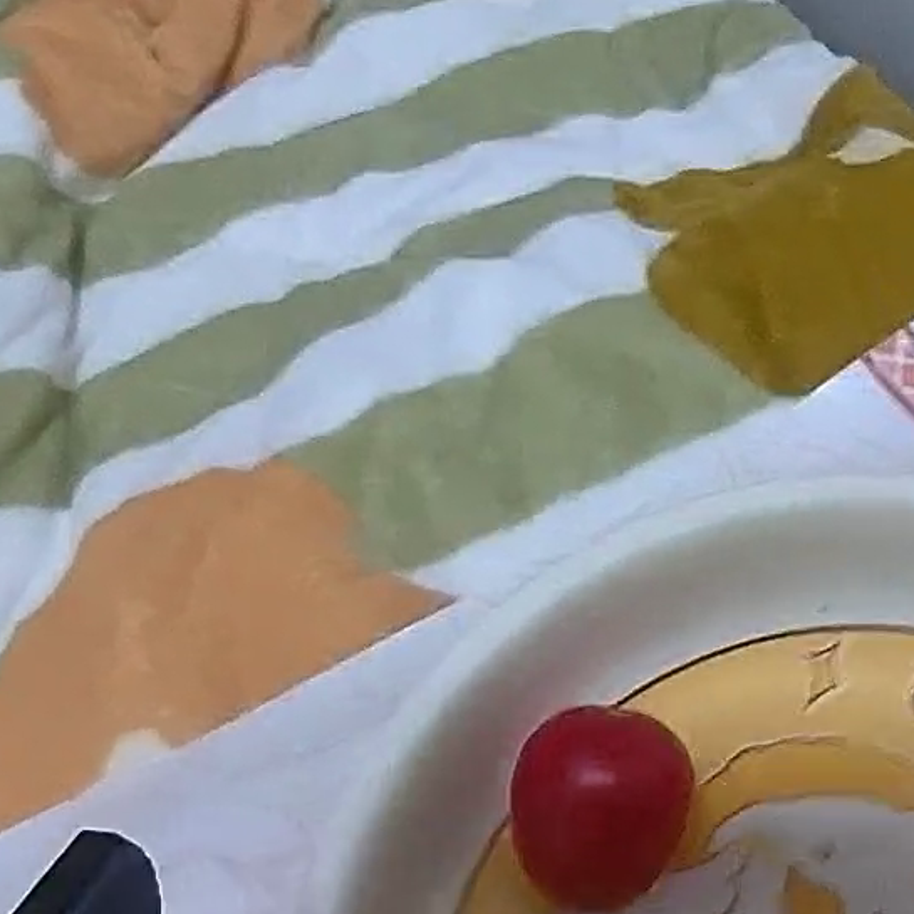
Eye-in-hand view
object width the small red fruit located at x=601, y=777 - 29 mm
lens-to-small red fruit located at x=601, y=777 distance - 159 mm
